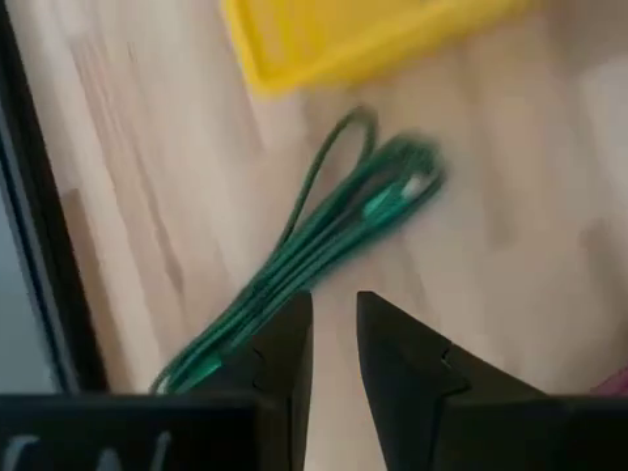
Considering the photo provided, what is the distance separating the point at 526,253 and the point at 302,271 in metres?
0.087

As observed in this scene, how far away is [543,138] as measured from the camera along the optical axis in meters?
0.155

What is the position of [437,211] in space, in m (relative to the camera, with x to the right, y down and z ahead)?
(0.048, -0.010, 0.169)

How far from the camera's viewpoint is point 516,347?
0.526 feet

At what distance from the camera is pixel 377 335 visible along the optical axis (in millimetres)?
86

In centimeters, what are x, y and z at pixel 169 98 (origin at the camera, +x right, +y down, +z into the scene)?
(-7.4, -6.9, 21.2)

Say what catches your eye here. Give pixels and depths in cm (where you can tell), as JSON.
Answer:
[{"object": "yellow basket", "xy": [361, 32]}, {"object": "green strap", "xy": [321, 249], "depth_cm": 18.1}]

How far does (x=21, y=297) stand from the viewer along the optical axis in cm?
25.2

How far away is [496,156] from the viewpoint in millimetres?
161

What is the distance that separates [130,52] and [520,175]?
19.9cm

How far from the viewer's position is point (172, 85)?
21.2 cm

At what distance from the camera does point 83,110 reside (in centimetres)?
23.3

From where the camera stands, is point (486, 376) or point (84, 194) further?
point (84, 194)

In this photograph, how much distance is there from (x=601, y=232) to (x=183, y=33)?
0.201m

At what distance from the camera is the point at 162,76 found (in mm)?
214

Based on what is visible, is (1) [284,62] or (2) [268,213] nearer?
(1) [284,62]
